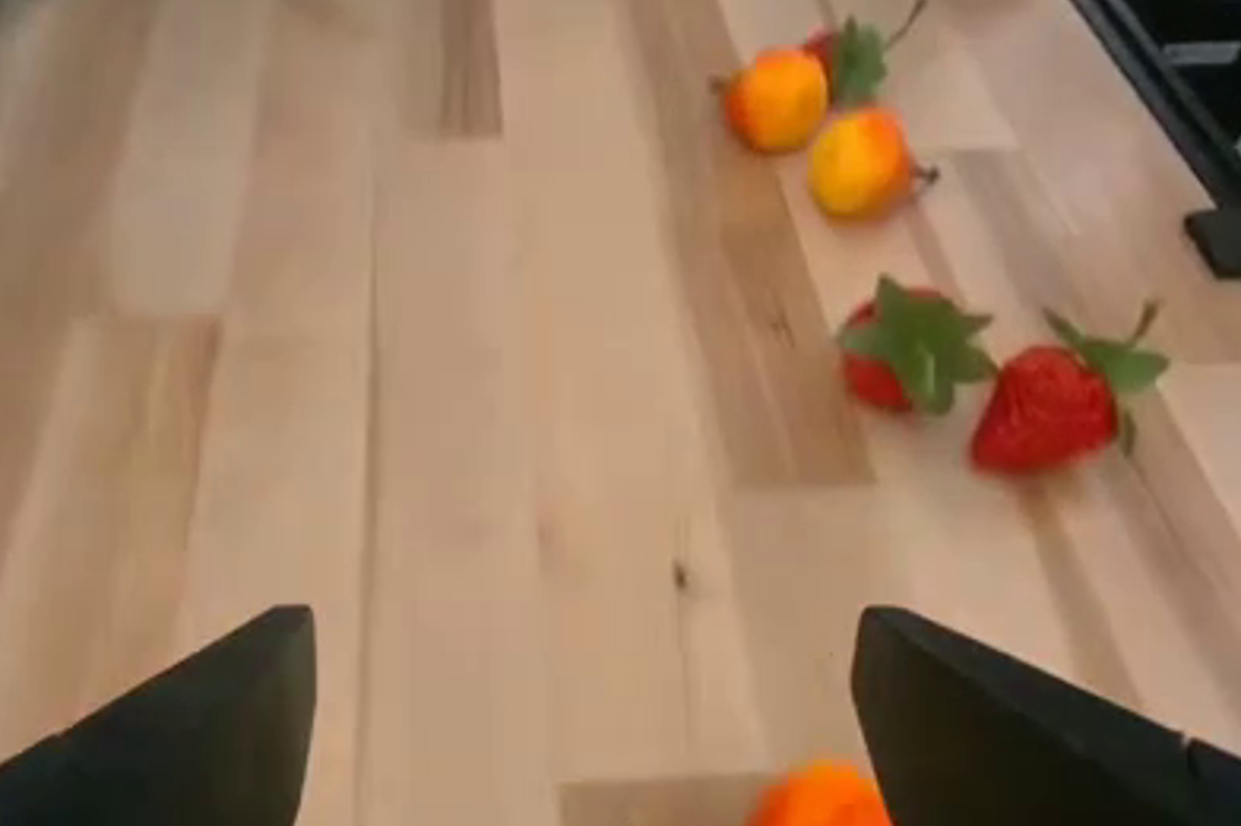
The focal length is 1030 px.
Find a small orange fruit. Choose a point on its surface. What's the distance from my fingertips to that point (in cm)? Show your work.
Where the fingertips would meet: at (604, 651), depth ≈ 11.0 cm
Small orange fruit: at (774, 99), depth ≈ 33.2 cm
Ahead = object depth − fingertip depth = 33.2 − 11.0 = 22.2 cm
Right of the fingertips ≈ 7.6 cm
Down from the fingertips ≈ -14.0 cm
Distance = √(ahead² + right² + down²) = √(22.2² + 7.6² + (-14.0)²) = 27.3 cm
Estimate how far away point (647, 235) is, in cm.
32.4
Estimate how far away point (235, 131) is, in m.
0.355
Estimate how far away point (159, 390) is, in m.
0.286
